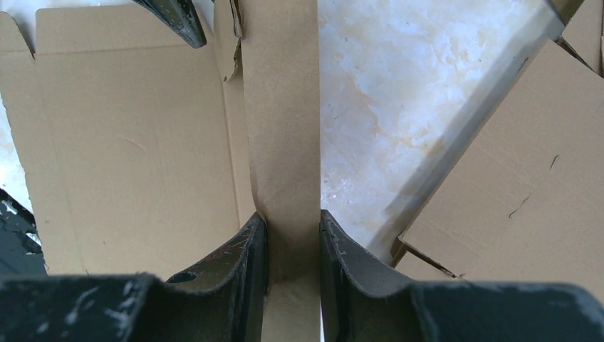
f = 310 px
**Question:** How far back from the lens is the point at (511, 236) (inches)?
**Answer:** 9.4 in or so.

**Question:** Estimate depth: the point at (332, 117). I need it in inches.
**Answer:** Maybe 9.7 in.

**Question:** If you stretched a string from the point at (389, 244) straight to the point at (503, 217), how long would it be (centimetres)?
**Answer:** I'd say 9.1 cm.

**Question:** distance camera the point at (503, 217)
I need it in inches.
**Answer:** The point at (503, 217) sits about 9.2 in away.

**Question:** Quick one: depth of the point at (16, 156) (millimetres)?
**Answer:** Depth: 235 mm.

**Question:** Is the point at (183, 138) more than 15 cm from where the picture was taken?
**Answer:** yes

